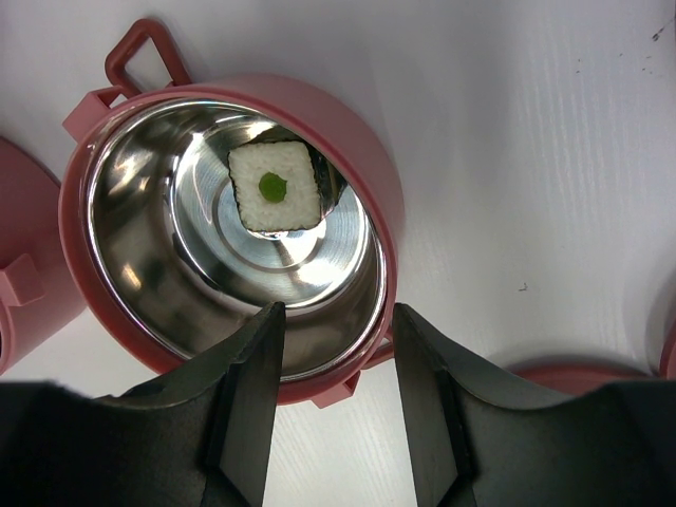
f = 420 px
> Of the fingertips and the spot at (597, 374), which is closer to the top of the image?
the fingertips
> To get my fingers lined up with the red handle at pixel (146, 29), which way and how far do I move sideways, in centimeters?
left by 8.8
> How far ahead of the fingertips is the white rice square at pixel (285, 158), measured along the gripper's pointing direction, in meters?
0.069
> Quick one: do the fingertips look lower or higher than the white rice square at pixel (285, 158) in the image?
lower
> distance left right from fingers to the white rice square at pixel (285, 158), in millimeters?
left by 23
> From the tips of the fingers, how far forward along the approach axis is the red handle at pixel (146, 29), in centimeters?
12.2
